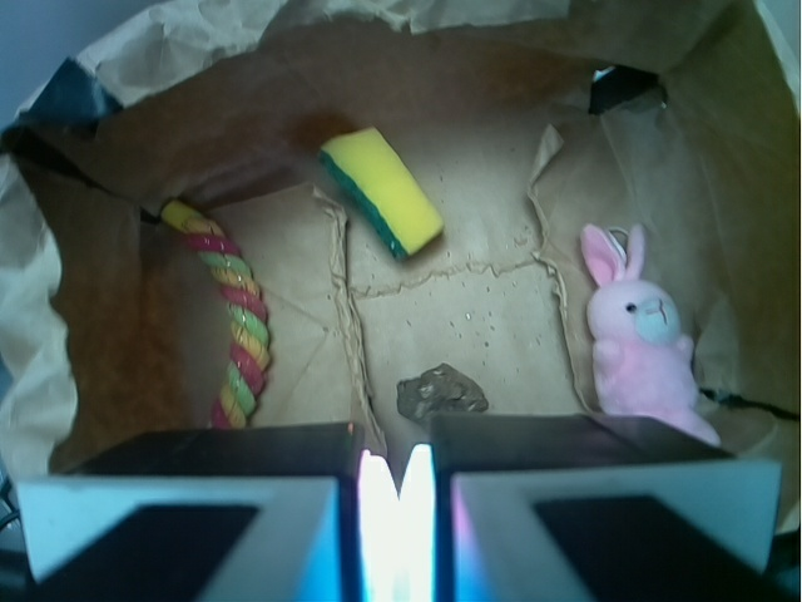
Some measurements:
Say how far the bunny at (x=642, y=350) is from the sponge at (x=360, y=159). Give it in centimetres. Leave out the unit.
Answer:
14.7
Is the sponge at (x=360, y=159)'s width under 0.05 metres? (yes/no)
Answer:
Yes.
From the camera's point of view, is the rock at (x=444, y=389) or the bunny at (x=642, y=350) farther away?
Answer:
rock
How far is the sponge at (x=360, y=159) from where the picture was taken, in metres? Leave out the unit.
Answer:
0.186
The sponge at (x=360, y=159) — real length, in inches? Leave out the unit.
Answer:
2.5
